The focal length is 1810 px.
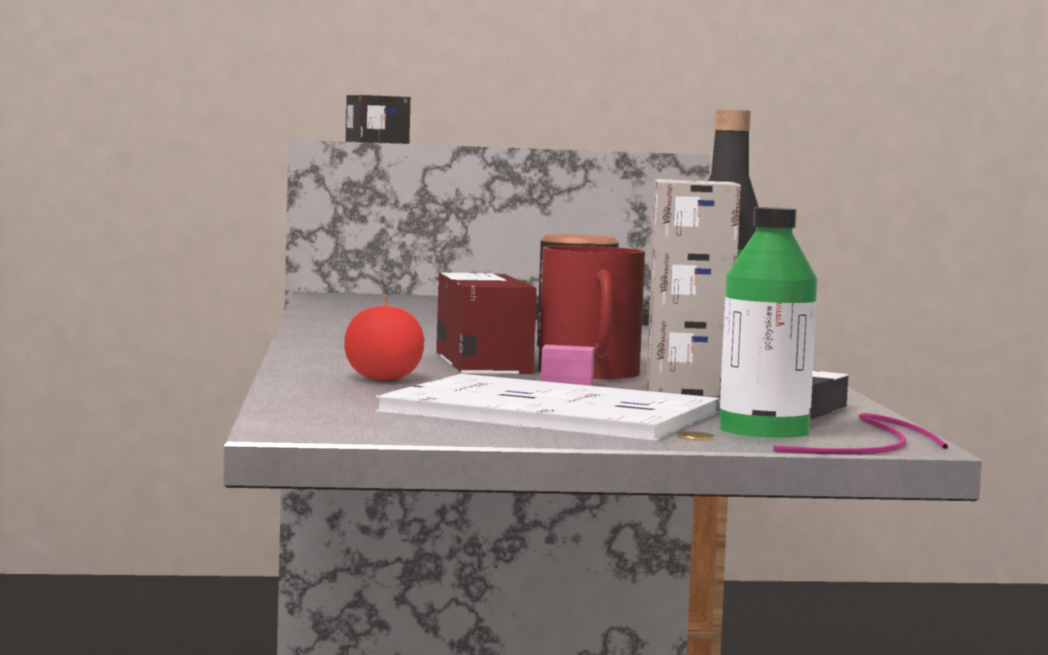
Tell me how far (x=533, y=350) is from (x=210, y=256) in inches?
100.44

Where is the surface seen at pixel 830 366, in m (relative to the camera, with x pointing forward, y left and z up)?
(4.171, -0.707, -0.090)

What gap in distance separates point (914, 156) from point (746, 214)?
2729mm

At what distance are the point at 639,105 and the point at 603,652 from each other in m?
1.970

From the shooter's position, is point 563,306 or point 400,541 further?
point 400,541

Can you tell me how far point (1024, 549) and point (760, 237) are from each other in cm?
321.7

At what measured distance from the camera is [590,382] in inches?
57.45

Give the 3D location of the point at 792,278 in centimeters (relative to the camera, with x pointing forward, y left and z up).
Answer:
(125.7, -18.6, 3.4)

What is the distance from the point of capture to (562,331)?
5.050 ft

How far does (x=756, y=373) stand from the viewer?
126.4 centimetres

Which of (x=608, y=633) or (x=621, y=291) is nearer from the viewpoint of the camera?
(x=621, y=291)

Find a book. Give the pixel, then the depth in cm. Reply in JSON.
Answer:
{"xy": [552, 405], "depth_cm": 130.3}

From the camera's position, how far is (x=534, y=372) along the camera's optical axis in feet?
5.142

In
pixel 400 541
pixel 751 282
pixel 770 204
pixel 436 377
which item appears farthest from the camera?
pixel 770 204

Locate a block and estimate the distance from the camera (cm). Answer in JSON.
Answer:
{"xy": [567, 364], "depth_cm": 145.9}

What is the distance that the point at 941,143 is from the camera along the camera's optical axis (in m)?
4.139

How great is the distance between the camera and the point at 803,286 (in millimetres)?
1261

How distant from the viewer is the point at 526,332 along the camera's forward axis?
1.548m

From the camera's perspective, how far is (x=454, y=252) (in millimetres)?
2249
